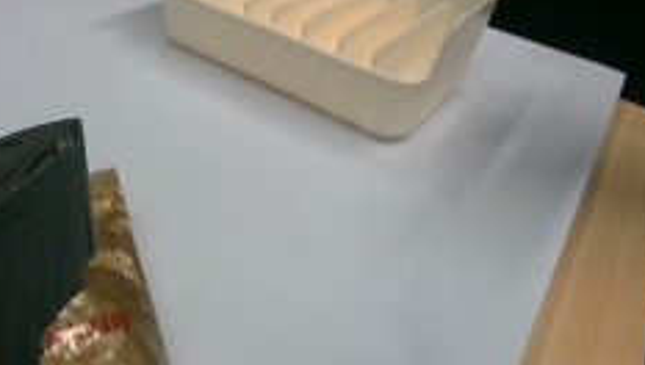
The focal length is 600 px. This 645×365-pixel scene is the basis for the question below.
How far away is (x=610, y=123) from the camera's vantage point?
514 millimetres

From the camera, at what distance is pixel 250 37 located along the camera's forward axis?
0.407 meters

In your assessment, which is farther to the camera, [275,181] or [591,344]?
[275,181]

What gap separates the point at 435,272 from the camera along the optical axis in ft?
1.039

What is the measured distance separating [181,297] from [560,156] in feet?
0.933

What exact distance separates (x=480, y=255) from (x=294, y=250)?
101 millimetres

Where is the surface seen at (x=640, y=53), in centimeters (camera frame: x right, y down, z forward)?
(40.0, -16.2, 74.1)

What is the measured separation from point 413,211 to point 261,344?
0.423 feet

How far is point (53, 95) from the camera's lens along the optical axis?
0.384 meters

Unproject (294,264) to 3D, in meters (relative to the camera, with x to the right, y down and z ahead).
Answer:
(-0.014, 0.040, 0.305)

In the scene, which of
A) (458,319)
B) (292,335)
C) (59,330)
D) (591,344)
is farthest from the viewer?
(591,344)

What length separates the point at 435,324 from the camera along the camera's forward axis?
289 millimetres

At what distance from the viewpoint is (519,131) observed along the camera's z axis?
444mm

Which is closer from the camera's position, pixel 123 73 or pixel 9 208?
pixel 9 208

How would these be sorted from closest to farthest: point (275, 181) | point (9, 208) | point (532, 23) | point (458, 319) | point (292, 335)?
point (9, 208), point (292, 335), point (458, 319), point (275, 181), point (532, 23)

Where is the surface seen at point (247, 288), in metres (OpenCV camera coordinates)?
(-0.035, 0.049, 0.288)

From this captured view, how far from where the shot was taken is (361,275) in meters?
0.306

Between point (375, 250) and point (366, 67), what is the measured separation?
11.9 cm

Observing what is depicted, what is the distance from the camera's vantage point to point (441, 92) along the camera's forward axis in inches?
16.51

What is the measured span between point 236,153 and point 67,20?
21.1cm

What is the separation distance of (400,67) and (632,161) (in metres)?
0.204

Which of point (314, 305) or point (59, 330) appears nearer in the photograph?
point (59, 330)

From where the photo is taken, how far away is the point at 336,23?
1.361ft
